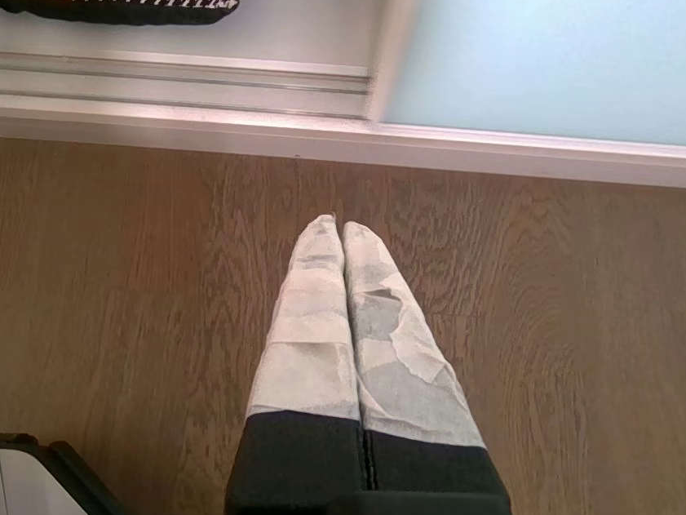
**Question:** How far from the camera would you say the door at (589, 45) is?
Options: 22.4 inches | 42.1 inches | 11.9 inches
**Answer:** 22.4 inches

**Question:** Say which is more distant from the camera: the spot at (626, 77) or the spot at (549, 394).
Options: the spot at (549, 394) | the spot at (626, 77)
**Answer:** the spot at (549, 394)

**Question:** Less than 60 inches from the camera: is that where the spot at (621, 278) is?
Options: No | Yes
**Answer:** Yes

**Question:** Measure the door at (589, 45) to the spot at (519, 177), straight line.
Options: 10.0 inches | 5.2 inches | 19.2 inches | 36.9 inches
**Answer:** 10.0 inches

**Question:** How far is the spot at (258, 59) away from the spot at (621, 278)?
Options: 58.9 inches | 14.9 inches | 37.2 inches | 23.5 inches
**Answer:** 23.5 inches

